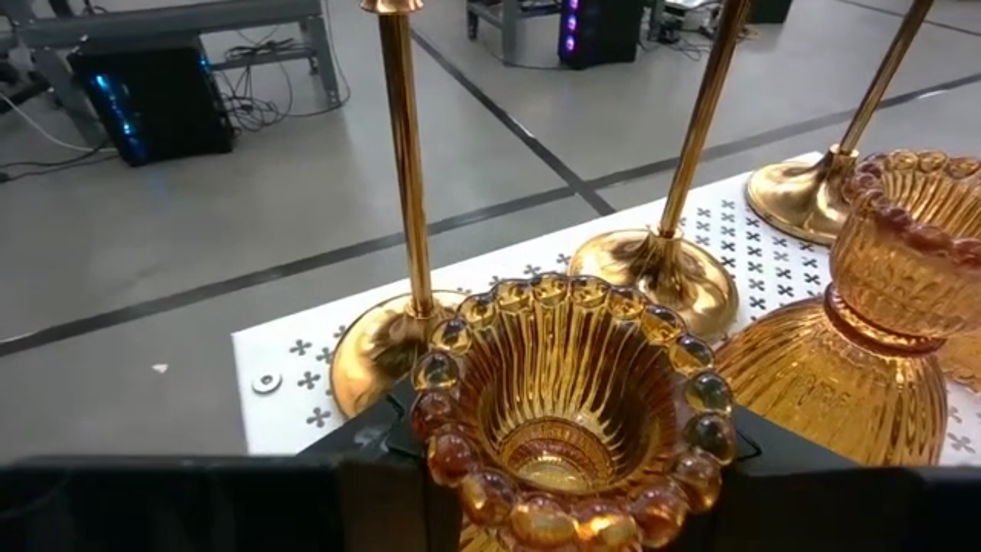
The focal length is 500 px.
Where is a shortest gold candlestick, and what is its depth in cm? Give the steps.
Location: (662, 266)
Opposite edges: (593, 239), (737, 309)
Span in the image = sqrt((737 - 593)^2 + (309 - 239)^2) = 160 px
Actual span: about 6.1 cm
Distance = focal length * actual span / span in the image = 500 * 6.1 / 160 = 19.1 cm
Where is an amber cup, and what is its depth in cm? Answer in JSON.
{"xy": [574, 407], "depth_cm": 9.1}
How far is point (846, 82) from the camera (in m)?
2.811
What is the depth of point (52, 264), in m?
1.698
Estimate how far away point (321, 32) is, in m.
2.451
